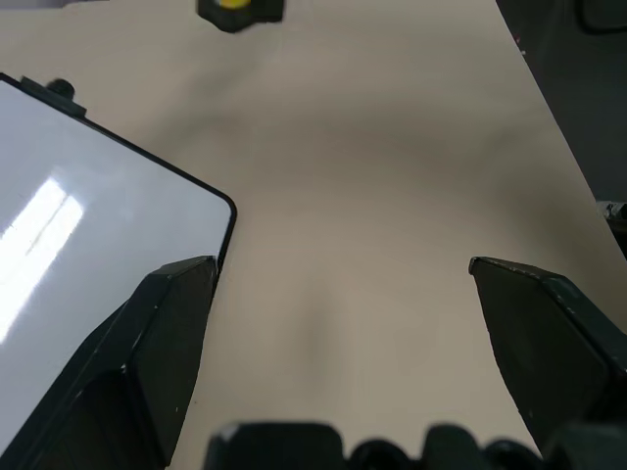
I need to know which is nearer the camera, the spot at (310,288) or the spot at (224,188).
The spot at (310,288) is closer to the camera.

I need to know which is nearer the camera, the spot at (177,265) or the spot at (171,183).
The spot at (177,265) is closer to the camera.

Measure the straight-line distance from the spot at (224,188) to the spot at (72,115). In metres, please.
That's roughly 0.110 m.

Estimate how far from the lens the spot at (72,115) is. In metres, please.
Looks like 0.234 m.

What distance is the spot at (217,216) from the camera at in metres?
The spot at (217,216) sits about 0.272 m away.

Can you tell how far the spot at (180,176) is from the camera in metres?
Maybe 0.268 m.

